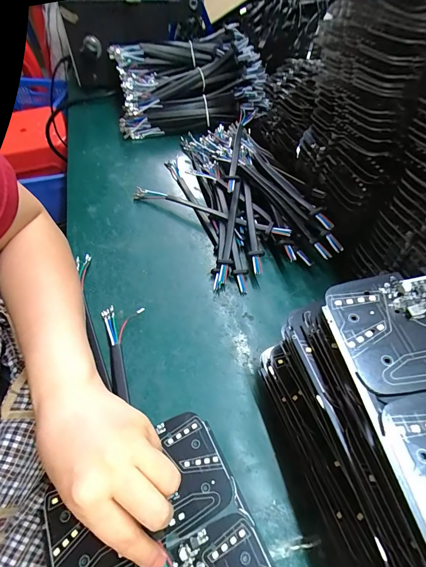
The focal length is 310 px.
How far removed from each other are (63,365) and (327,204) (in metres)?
0.311

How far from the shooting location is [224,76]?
0.520 meters

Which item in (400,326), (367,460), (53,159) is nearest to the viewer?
(367,460)

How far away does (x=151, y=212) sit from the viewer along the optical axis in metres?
0.425

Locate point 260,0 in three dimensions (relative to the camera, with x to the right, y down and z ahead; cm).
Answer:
(7.9, -46.8, 51.6)

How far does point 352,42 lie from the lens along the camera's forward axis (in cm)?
26.6

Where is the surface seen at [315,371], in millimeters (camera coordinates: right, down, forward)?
(70, 60, 212)

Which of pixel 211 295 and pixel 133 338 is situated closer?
pixel 133 338

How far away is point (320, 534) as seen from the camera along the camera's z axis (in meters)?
0.223

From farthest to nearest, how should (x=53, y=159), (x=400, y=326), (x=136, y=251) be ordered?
(x=53, y=159) → (x=136, y=251) → (x=400, y=326)

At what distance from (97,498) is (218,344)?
166mm

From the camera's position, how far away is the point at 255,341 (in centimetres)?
31.5

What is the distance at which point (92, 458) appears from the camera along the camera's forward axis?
188 millimetres

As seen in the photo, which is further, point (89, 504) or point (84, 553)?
point (84, 553)

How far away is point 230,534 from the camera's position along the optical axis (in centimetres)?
22.2

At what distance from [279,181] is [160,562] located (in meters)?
0.386

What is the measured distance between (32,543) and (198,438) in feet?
0.698

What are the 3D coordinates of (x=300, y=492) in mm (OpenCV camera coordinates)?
(67, 160, 239)

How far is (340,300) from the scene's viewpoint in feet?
0.689

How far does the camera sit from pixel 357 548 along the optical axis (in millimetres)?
198

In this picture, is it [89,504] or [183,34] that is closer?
[89,504]

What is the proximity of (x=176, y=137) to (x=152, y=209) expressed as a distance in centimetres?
15.5

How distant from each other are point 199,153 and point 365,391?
41.1 centimetres
